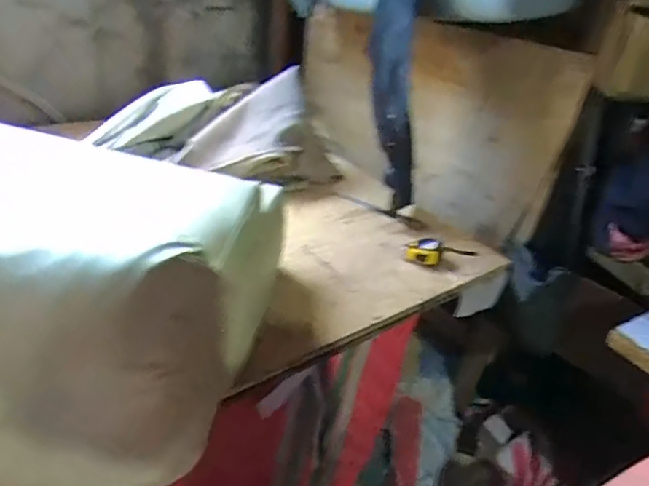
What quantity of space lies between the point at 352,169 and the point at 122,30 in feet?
2.794

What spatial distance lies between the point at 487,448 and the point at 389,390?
43.5 cm

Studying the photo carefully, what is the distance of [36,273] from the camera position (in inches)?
20.46

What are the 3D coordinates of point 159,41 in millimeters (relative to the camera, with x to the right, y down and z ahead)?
(-555, -680, 1744)

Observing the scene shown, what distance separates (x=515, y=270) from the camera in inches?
47.88

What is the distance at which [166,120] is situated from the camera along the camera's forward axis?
54.59 inches

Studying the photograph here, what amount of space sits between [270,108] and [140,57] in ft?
2.416

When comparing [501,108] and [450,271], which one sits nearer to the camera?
[450,271]

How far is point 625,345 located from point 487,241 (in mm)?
405

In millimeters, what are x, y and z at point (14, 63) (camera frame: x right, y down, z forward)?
(-985, -570, 1641)

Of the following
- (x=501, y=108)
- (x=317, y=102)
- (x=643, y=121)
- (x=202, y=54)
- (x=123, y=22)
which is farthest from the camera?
(x=317, y=102)

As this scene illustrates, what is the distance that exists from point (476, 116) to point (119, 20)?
111.9cm

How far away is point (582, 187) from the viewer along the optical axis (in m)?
1.173

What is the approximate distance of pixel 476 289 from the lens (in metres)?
1.173

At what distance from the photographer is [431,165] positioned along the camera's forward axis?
1467mm

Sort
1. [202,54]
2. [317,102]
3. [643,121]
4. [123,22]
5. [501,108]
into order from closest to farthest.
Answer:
[643,121] → [501,108] → [123,22] → [202,54] → [317,102]

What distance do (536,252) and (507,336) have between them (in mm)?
485

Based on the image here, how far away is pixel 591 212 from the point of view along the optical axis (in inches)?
49.15

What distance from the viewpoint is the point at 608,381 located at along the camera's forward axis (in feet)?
5.285

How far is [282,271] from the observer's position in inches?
41.90

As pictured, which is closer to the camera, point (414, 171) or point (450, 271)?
point (450, 271)

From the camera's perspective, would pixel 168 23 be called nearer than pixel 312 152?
No

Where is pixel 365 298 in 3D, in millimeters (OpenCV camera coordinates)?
(82, 112, 1037)
